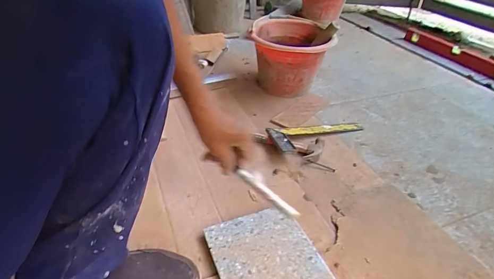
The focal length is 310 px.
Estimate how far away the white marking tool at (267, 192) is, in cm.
49.7
